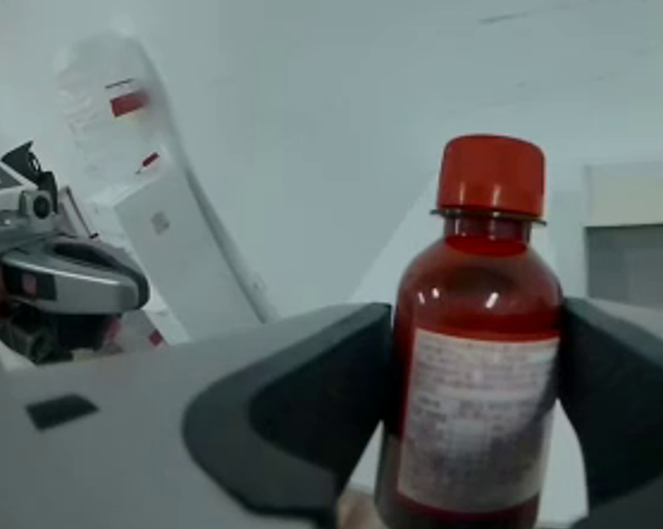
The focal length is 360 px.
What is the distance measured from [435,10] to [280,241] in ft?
2.497

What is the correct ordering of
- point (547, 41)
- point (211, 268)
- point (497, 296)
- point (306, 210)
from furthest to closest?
point (211, 268) > point (306, 210) > point (547, 41) > point (497, 296)

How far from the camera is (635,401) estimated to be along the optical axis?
6.6 centimetres

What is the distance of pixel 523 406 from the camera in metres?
0.093

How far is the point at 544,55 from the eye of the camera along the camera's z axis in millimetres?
432

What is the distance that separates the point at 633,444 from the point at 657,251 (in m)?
0.362

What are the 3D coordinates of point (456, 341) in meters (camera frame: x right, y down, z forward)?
(0.030, 0.021, 0.093)

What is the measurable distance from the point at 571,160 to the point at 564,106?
10.5 cm

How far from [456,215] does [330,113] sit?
0.697 m

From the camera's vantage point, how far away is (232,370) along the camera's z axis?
0.081m

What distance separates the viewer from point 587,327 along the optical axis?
8.2cm

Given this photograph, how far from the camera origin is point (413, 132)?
2.147 ft

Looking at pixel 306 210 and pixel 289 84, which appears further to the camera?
pixel 306 210

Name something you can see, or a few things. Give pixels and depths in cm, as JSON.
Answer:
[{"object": "small bottle", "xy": [478, 358], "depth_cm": 9.1}]

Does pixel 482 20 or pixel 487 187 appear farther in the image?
pixel 482 20

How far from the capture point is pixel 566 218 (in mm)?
419

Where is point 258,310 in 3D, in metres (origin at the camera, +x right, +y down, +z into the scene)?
(-0.252, 0.164, 1.385)

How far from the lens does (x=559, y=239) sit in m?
0.396
